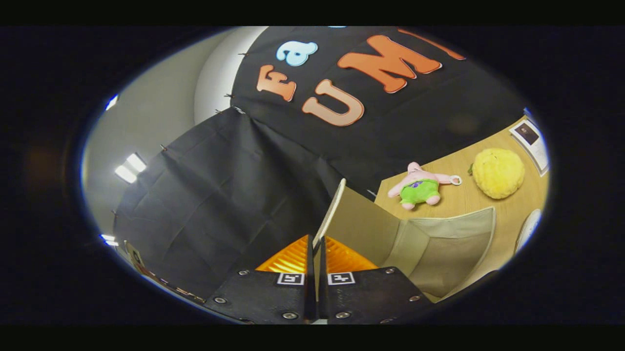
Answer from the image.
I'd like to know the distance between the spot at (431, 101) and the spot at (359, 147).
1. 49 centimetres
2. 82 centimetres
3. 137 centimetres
1.

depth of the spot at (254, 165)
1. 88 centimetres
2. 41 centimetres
1.

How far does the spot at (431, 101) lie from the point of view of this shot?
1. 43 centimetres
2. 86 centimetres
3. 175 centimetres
1.

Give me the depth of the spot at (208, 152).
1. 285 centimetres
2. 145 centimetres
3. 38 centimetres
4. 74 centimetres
4.

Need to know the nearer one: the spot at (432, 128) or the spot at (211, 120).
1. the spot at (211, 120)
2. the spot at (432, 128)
2.

